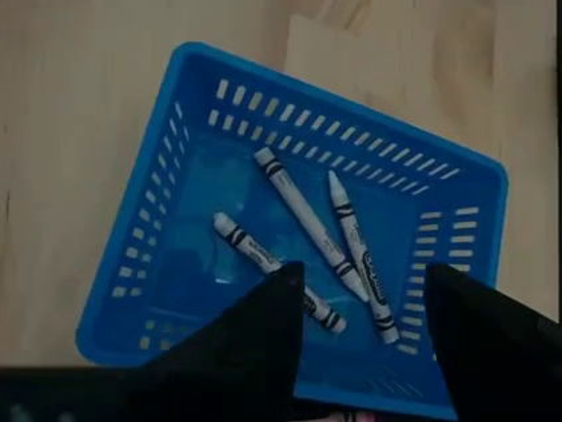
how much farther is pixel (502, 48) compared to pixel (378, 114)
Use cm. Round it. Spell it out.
ten centimetres

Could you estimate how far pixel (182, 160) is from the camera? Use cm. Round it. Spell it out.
twenty centimetres

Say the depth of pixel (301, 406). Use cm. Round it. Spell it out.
twenty centimetres

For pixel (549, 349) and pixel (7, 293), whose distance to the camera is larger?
pixel (7, 293)

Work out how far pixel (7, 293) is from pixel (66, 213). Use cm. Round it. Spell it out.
four centimetres

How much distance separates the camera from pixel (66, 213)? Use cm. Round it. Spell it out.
twenty centimetres

